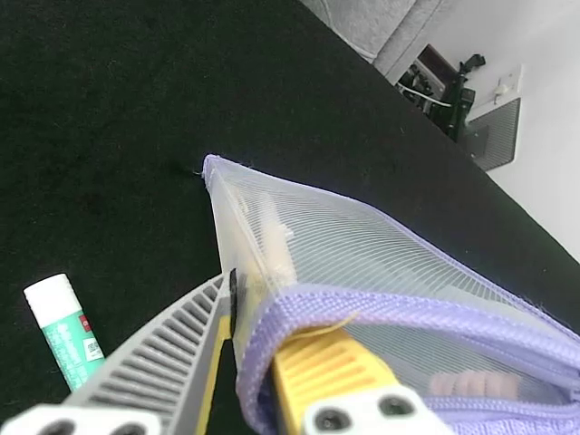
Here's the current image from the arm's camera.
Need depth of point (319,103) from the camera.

approx. 37.0cm

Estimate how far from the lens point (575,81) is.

approx. 132.7cm

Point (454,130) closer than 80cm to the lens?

no

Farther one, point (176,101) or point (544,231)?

point (544,231)

